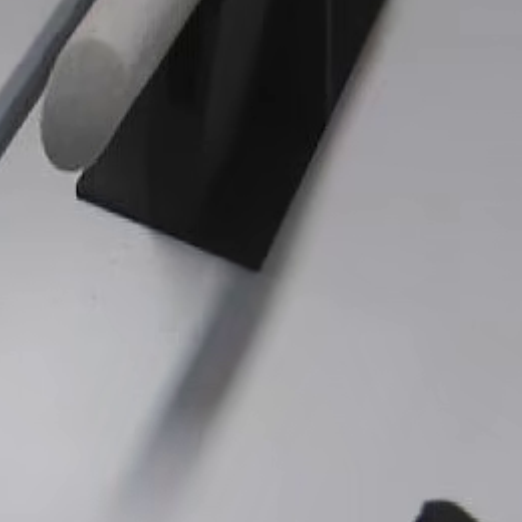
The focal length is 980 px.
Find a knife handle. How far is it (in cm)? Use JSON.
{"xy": [133, 27], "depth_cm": 22.3}
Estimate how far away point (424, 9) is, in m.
0.429
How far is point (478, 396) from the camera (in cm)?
36.1
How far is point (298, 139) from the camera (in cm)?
39.2
